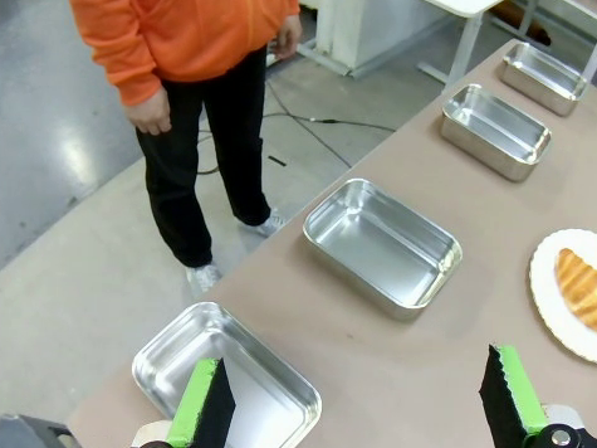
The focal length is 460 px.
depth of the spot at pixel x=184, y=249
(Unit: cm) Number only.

143.9

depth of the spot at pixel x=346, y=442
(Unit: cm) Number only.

45.8

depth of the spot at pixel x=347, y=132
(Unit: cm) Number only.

206.0

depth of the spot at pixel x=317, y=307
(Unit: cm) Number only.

55.3

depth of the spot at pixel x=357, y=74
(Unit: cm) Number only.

230.3

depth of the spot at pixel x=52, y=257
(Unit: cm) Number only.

163.0

